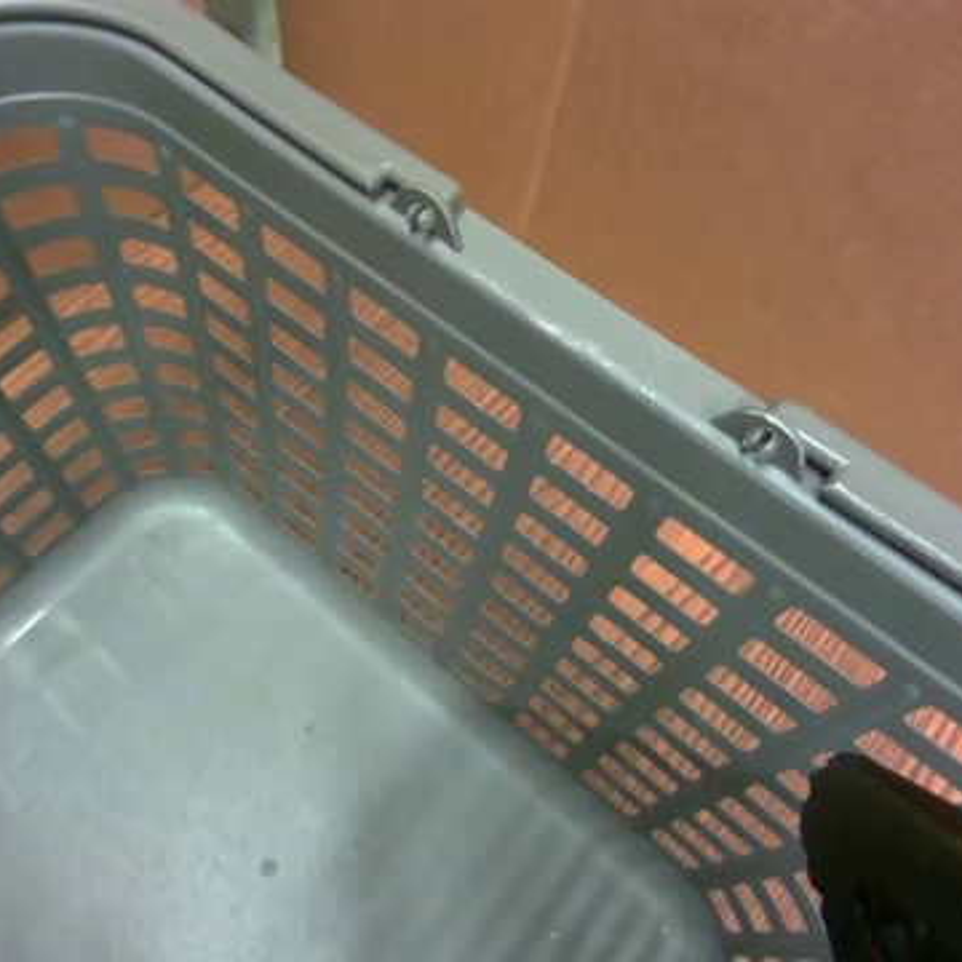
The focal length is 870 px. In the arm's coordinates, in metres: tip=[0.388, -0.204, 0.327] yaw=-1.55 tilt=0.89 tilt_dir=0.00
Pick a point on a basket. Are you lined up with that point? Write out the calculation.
Basket: at (351, 509)
Where the gripper would land if lowered straight down: (372, 883)
Gap right in the picture ≈ -0.013 m
Gap up in the picture ≈ 0.147 m
Picture right, in the arm's axes = (cos(yaw), sin(yaw)) = (cos(-1.55), sin(-1.55)) = (0.021, -1.000)
Picture up, in the arm's axes = (-sin(yaw), cos(yaw)) = (1.000, 0.021)
Move = gap right × picture right + gap up × picture up = -0.013 × (0.021, -1.000) + 0.147 × (1.000, 0.021) = (0.147, 0.016) m
Goal = tip + move = (0.388, -0.204) + (0.147, 0.016) = (0.535, -0.188) m
Length of the move = √(0.147² + 0.016²) = 0.148 m
Lined up (within 0.02 m)? 0.148 ≥ 0.02, so no
